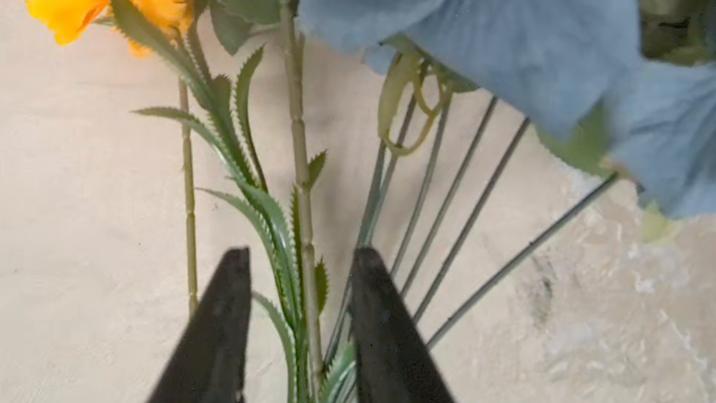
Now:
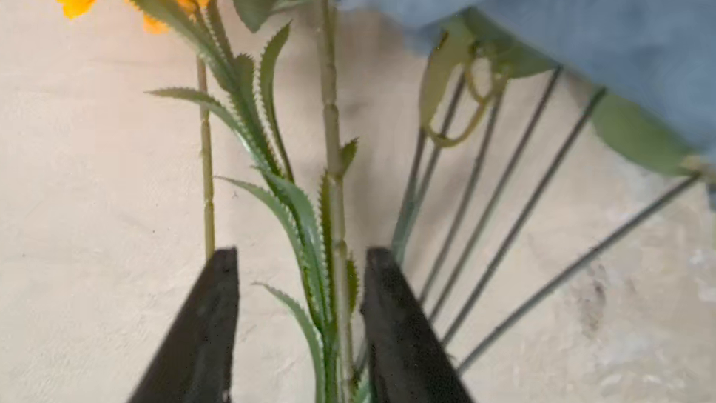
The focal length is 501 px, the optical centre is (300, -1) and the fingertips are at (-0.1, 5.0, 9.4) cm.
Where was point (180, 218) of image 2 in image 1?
[164, 230]
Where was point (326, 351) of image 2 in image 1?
[298, 346]
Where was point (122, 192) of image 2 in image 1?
[109, 207]
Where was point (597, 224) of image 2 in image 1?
[543, 223]
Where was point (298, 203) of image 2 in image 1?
[271, 211]
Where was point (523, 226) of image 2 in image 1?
[472, 226]
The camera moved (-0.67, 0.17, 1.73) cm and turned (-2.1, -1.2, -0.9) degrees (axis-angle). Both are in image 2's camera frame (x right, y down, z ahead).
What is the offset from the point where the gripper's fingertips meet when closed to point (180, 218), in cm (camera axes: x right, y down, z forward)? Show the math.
Match in image 1: (164, 230)
Lens distortion: small, but non-square pixels can throw off triangulation
Estimated depth ≈ 19.2 cm
Right of the camera ≈ -4.6 cm
Down from the camera ≈ 7.9 cm
Offset = (right, down, depth) - fingertips = (-4.6, 7.9, 19.2) - (-0.1, 5.0, 9.4) = (-4.5, 2.9, 9.8) cm
Between the fingers? no
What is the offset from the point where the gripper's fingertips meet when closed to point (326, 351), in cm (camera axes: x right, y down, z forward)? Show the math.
Match in image 1: (298, 346)
Lens distortion: small
Without the rotation = (298, 346) rotated by (2.1, 1.2, 0.9) degrees = (303, 320)
Parallax in y = 320 - 351 = -31 px
Pixels from centre = 320 - (-1) = 321 px
Depth = (focal length × move down - pixels from centre × move ahead) / parallax = (501 × 0.17 - 321 × 1.73) / (-31) = (85.17 - 555.33) / (-31) = -470.16 / (-31) = 15.2 cm
Right of the camera ≈ 0.8 cm
Down from the camera ≈ 10.0 cm
Offset = (right, down, depth) - fingertips = (0.8, 10.0, 15.2) - (-0.1, 5.0, 9.4) = (0.9, 5.0, 5.8) cm
Between the fingers? no
